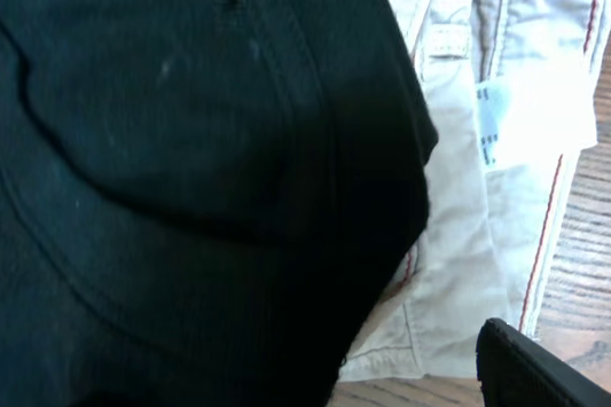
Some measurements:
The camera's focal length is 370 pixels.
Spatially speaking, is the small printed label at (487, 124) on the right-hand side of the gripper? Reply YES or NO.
YES

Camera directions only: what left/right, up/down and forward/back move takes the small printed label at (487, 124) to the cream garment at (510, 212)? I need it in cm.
1.0 centimeters to the right; 3.6 centimeters down; 0.1 centimeters forward

